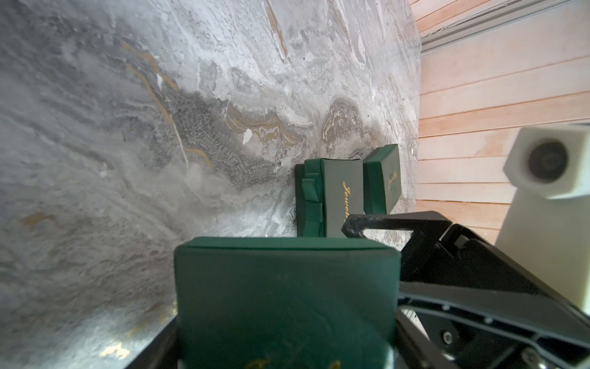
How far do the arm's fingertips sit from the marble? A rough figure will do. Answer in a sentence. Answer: The gap between the jaw tips and the marble is about 12 centimetres.
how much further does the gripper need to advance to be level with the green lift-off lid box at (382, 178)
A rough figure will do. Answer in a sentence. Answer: The approach-axis offset between the TCP and the green lift-off lid box at (382, 178) is 20 centimetres.
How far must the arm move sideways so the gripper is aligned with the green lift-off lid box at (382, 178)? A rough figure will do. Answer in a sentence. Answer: The side offset from the fingertips to the green lift-off lid box at (382, 178) works out to 13 centimetres to the right.
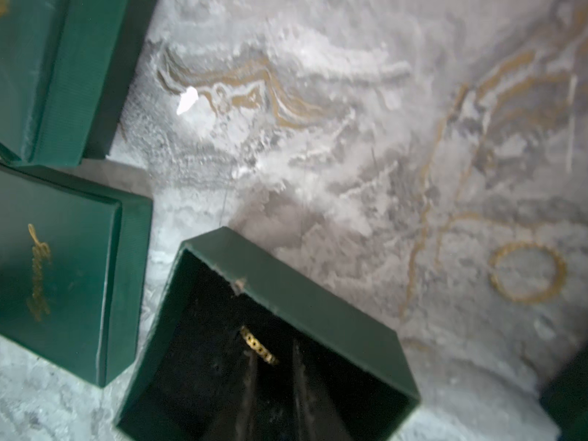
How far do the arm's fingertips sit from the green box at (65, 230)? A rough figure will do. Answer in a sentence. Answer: The gap between the jaw tips and the green box at (65, 230) is about 10 centimetres.
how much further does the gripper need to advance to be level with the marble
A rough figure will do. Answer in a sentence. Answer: The approach-axis offset between the TCP and the marble is 3 centimetres.
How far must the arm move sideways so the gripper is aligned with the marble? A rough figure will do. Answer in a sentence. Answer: The side offset from the fingertips to the marble works out to 4 centimetres to the right.
